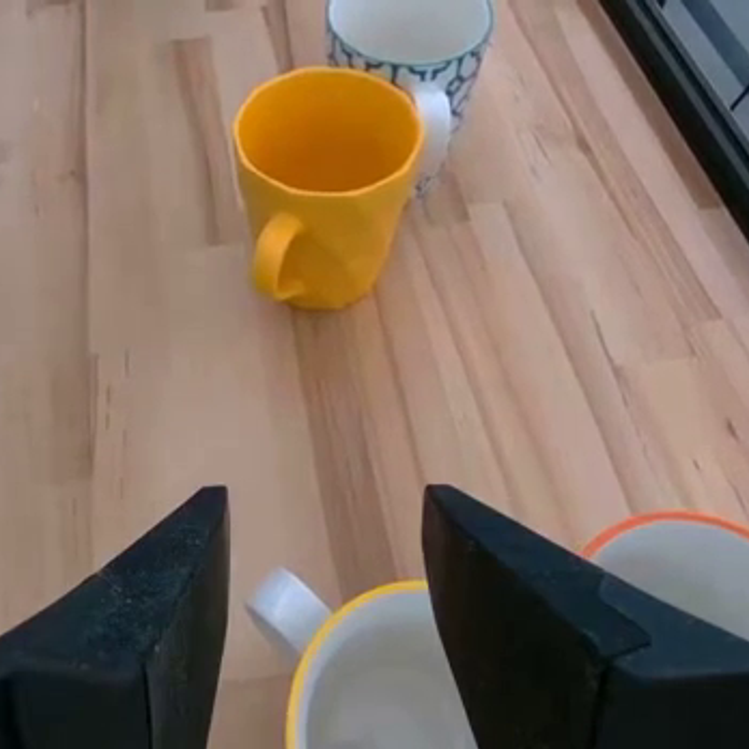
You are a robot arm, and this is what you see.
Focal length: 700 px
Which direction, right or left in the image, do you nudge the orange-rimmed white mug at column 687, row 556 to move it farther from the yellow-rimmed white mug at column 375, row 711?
right

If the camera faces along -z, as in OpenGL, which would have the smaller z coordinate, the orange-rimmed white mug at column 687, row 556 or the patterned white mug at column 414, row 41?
the patterned white mug

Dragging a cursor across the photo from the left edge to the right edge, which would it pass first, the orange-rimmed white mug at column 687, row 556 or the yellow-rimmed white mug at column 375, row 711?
the yellow-rimmed white mug

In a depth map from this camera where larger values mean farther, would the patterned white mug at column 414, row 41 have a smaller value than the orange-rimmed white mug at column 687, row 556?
no

